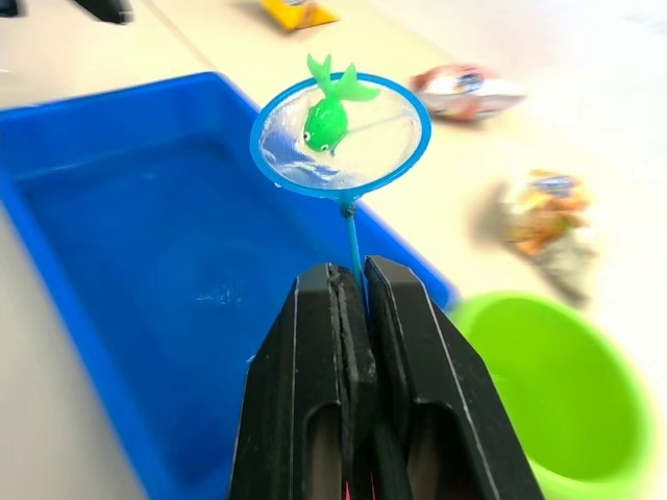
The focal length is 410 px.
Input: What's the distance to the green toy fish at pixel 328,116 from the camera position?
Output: 0.172 m
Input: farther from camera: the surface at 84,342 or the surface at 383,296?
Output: the surface at 84,342
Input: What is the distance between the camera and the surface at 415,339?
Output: 0.063 m
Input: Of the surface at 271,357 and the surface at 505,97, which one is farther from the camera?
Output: the surface at 505,97
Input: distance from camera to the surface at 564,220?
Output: 0.384 m
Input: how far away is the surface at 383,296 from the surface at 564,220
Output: 0.377 m
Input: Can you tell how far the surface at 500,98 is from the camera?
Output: 0.533 m
